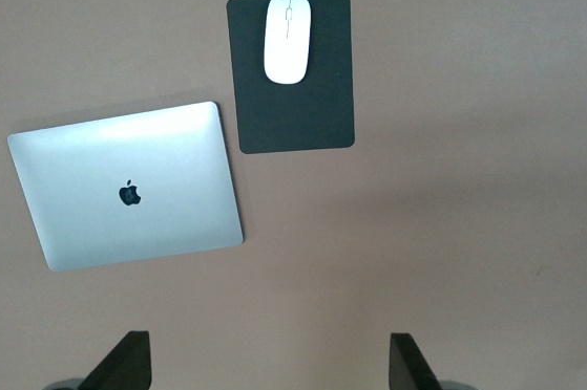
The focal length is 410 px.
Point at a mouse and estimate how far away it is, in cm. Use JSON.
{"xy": [288, 13], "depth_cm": 52.6}
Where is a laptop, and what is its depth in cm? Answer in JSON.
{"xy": [137, 186], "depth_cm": 58.9}
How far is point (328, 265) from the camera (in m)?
0.63
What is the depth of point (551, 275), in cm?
63.5
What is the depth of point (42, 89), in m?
0.56
